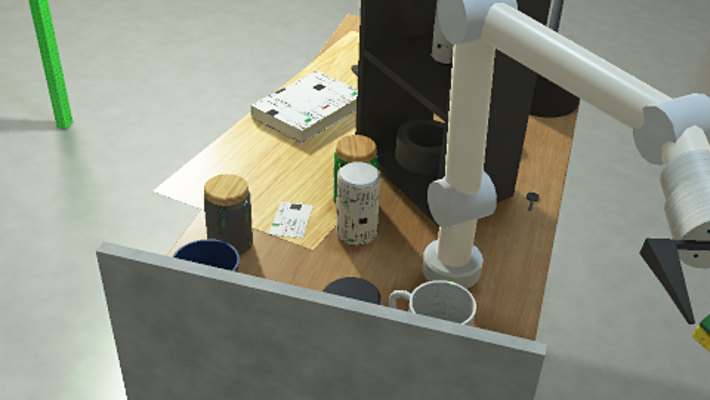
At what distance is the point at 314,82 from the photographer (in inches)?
66.69

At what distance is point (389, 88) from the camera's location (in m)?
1.513

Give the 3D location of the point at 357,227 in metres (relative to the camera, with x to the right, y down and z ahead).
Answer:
(0.004, 0.043, 1.324)

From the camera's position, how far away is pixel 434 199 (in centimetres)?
121.8

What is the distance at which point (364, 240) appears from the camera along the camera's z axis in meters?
1.344

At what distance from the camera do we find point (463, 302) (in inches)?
46.11

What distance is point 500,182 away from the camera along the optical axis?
4.684 ft

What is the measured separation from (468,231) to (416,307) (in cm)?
14.0

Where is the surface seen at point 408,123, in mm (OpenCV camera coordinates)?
(98, -138, 1527)

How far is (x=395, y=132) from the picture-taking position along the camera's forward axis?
1.584 meters

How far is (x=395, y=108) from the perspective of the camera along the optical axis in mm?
1549

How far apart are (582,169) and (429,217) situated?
149.2 cm

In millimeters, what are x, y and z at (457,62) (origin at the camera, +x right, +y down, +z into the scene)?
(133, -178, 1088)

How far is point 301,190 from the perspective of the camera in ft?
4.793

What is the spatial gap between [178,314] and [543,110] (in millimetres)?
869

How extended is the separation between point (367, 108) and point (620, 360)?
1045mm
